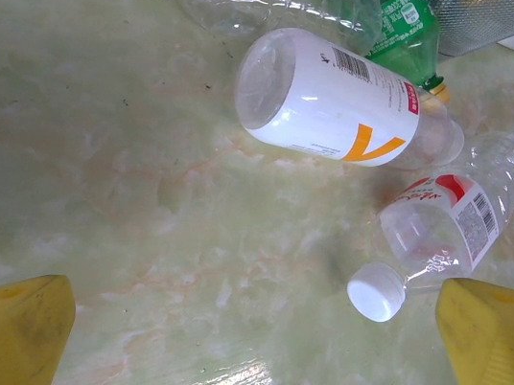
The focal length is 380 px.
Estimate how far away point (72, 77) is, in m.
0.192
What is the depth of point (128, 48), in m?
0.211
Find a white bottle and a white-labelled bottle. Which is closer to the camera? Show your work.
White bottle: at (443, 224), depth ≈ 24.8 cm
White-labelled bottle: at (313, 98), depth ≈ 19.1 cm
Comparison: 19.1 < 24.8
Answer: white-labelled bottle
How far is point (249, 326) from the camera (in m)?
0.218
